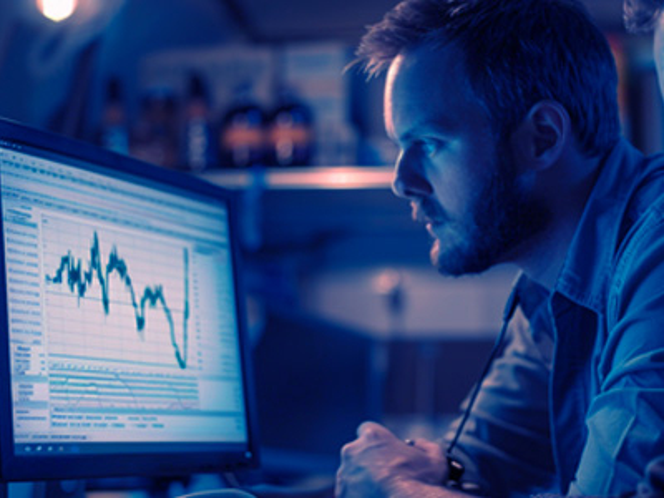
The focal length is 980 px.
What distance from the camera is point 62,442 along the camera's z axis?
805mm

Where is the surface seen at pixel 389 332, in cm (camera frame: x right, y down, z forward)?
(15, 22, 260)

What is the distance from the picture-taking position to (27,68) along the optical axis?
7.39 feet

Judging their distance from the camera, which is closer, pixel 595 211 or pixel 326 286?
pixel 595 211

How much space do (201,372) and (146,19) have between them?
5.57 feet

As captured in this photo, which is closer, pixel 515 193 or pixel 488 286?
pixel 515 193

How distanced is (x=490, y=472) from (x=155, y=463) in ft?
1.43

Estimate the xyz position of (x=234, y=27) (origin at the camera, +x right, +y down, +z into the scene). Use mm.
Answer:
(-250, -576, 2572)

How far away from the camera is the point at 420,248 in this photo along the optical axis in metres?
2.64

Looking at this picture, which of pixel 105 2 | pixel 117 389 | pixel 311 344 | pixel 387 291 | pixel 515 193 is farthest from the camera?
pixel 387 291

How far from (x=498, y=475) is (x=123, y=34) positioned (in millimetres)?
1680

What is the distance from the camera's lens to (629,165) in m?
1.05

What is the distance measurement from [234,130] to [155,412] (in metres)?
1.53

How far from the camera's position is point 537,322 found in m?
1.19

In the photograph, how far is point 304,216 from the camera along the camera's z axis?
2.50 m

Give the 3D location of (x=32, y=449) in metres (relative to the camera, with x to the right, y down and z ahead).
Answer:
(-0.23, 0.15, 0.78)

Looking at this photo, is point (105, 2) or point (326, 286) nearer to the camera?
point (105, 2)

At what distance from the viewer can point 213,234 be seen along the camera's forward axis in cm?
103

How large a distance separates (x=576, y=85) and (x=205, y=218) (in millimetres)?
441

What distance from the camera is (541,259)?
112 centimetres

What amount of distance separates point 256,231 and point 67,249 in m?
1.51

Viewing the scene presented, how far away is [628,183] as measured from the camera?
1017 mm

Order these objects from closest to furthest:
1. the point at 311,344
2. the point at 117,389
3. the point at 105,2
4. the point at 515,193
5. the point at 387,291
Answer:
the point at 117,389 → the point at 515,193 → the point at 311,344 → the point at 105,2 → the point at 387,291
